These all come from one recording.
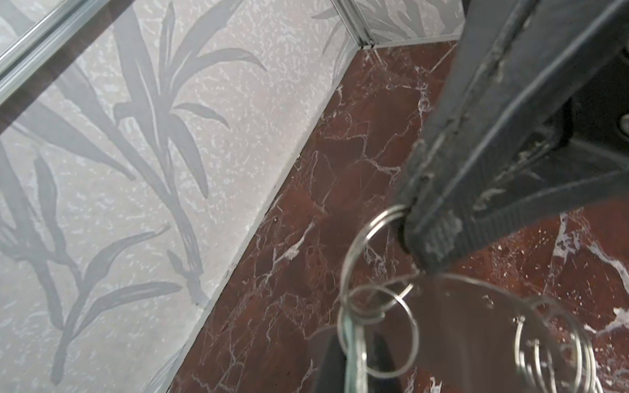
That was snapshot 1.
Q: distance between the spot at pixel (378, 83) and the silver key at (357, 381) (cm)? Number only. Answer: 66.7
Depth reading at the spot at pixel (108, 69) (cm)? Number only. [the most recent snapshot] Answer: 51.8
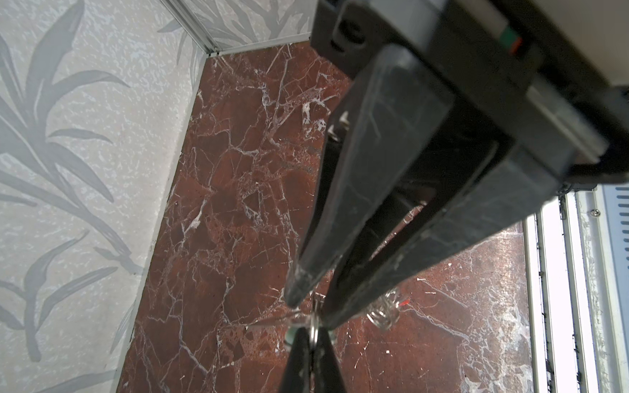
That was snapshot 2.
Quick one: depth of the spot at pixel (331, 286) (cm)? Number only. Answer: 9.9
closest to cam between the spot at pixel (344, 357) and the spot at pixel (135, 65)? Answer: spot at pixel (344, 357)
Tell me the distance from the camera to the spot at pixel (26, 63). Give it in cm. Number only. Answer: 39.6
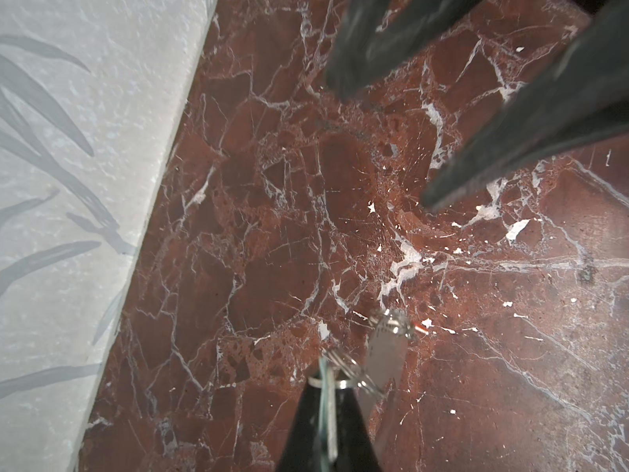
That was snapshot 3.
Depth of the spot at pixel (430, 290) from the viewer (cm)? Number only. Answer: 29.2
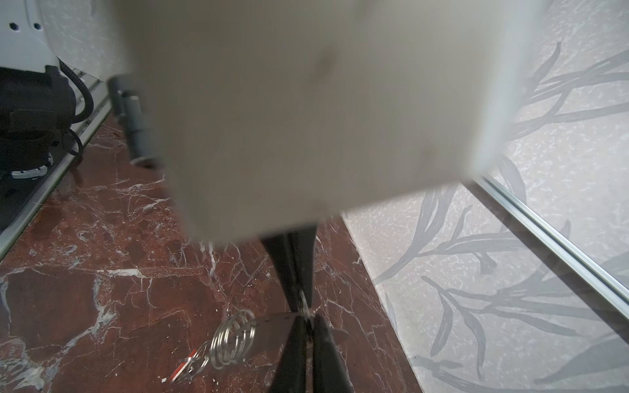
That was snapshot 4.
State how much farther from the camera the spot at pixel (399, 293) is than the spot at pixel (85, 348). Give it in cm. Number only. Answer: 39.6
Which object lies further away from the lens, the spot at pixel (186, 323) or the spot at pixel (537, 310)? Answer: spot at pixel (537, 310)
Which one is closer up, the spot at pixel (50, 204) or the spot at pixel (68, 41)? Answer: spot at pixel (50, 204)
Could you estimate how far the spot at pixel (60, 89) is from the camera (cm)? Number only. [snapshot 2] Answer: 43.4
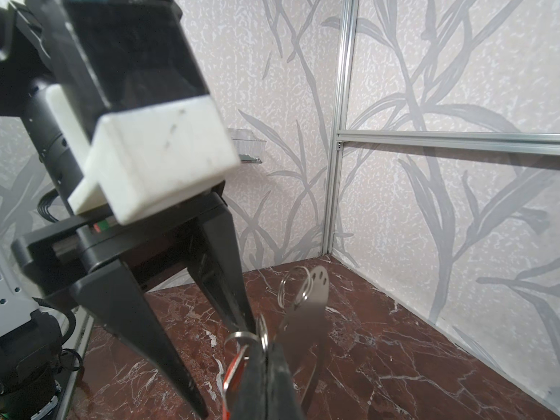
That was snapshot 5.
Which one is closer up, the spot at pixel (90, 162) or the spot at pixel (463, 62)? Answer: spot at pixel (90, 162)
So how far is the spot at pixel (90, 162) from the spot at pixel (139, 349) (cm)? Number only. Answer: 7.8
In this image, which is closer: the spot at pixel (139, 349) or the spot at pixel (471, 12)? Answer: spot at pixel (139, 349)
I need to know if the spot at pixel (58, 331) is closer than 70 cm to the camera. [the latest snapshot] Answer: yes
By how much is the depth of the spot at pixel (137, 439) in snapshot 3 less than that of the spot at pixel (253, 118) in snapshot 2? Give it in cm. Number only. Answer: 15.3
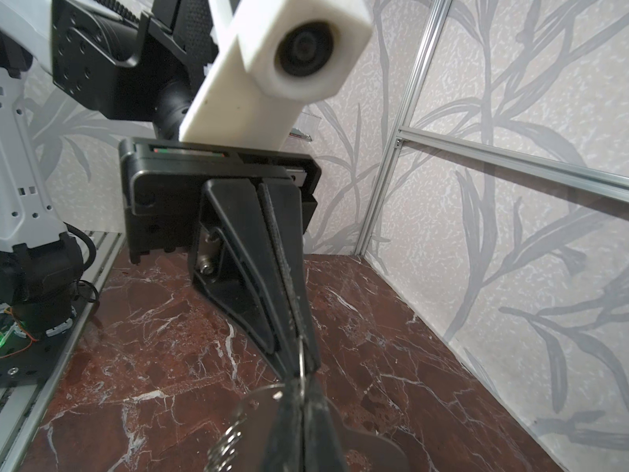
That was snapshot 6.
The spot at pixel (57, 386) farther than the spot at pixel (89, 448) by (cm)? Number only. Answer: 4.5
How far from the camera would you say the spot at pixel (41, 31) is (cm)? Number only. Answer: 17.3
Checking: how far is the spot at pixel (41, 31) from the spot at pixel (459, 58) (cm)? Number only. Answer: 78.7
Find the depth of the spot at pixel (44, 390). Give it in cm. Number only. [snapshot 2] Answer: 41.8
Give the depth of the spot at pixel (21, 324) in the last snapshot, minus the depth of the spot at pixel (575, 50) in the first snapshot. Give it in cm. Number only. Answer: 29.2
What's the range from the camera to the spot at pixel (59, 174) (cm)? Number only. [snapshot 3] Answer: 41.5
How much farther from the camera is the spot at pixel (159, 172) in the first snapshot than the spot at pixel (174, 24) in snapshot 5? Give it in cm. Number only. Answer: 52.5
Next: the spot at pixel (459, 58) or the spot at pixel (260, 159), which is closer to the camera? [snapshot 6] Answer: spot at pixel (260, 159)
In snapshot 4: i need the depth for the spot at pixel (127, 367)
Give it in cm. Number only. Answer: 25.2
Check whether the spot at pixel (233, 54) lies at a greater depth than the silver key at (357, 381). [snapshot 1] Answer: yes
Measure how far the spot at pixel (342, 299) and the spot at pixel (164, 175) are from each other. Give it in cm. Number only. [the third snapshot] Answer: 39.3
